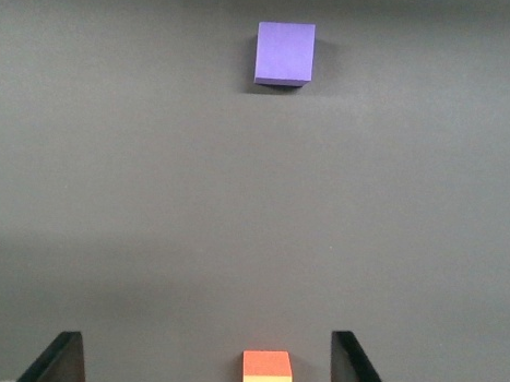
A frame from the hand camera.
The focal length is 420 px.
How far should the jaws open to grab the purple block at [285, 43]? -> 6.1 centimetres
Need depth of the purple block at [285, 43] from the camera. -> 46.1 centimetres
